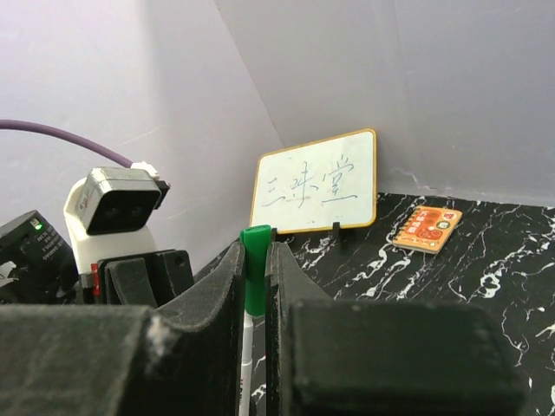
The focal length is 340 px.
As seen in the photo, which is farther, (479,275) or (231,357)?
(479,275)

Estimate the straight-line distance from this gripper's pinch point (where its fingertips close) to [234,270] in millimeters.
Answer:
45

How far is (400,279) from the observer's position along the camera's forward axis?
518mm

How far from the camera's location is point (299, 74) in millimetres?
749

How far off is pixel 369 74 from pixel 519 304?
1.464 feet

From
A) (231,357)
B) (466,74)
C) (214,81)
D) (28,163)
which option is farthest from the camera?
(214,81)

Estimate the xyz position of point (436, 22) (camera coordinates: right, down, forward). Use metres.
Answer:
(0.232, -0.276, 0.494)

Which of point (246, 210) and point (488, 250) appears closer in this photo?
point (488, 250)

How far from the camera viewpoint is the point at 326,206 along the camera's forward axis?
690 mm

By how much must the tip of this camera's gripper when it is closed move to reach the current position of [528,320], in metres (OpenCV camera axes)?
(0.294, 0.108, 0.236)

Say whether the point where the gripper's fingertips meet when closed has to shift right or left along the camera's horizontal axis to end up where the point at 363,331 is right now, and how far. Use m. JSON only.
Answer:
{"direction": "right", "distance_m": 0.016}

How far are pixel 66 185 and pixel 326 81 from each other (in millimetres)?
561

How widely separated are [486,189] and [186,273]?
1.828 ft

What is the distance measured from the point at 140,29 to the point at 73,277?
62.7cm

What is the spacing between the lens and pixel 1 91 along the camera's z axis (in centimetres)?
58.4

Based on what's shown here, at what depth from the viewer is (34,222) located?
0.810 feet

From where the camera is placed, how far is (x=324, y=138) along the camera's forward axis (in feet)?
2.69

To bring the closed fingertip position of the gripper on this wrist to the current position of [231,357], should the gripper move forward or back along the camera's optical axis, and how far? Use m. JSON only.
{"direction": "back", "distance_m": 0.063}

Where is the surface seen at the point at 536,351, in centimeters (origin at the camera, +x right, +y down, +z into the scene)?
(27.1, 14.7, 35.4)

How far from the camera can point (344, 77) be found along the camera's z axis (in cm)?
67.4

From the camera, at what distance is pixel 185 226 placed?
2.654 feet

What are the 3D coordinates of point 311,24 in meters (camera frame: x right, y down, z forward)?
(0.065, -0.358, 0.650)

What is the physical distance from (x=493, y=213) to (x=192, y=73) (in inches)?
26.43

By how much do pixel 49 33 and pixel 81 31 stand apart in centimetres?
5.2

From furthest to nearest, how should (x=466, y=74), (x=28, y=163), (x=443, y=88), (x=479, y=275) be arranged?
(x=28, y=163) → (x=443, y=88) → (x=466, y=74) → (x=479, y=275)

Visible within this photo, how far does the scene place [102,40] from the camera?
663 millimetres

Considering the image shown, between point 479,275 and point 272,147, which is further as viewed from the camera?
point 272,147
